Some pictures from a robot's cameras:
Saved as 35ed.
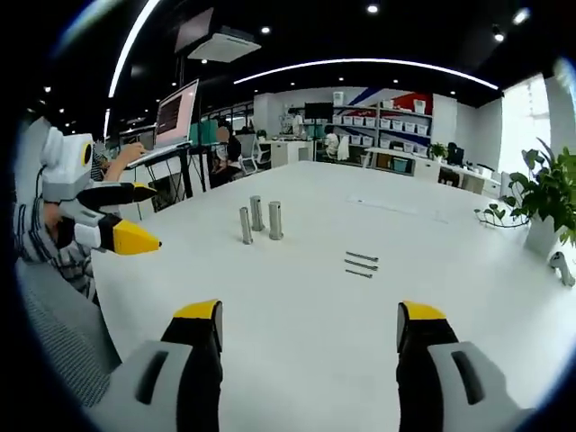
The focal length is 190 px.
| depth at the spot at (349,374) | 12.3 cm. |
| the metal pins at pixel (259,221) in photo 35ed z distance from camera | 35.9 cm. |
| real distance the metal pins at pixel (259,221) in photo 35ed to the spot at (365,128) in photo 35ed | 521.7 cm. |
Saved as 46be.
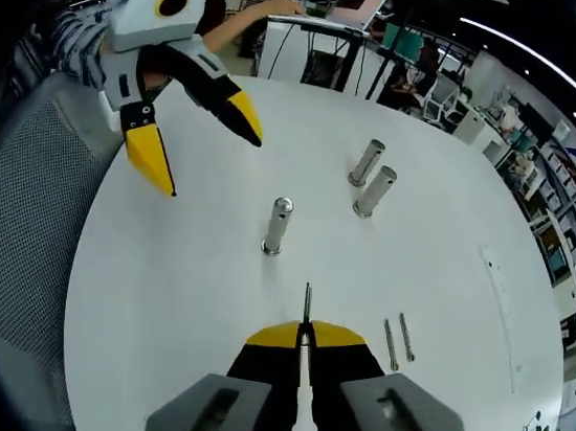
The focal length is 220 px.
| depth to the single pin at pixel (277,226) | 16.5 cm. |
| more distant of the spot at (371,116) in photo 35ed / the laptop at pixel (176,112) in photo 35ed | The spot at (371,116) in photo 35ed. |
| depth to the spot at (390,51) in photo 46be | 116.8 cm. |
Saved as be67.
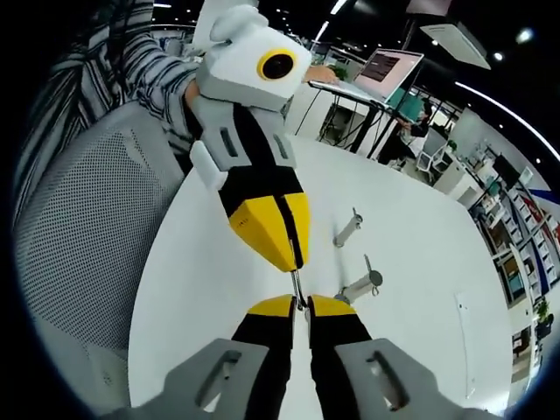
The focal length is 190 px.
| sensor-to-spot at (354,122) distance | 191.8 cm. |
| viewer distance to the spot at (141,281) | 15.3 cm. |
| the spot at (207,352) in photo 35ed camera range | 8.4 cm. |
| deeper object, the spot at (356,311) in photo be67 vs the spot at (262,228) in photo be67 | The spot at (356,311) in photo be67. |
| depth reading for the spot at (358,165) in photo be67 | 47.5 cm. |
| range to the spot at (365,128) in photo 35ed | 455.3 cm. |
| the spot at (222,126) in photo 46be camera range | 30.0 cm. |
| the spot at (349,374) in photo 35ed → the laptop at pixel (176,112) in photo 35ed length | 88.4 cm. |
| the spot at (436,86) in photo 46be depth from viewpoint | 172.2 cm. |
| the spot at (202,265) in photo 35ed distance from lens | 26.0 cm. |
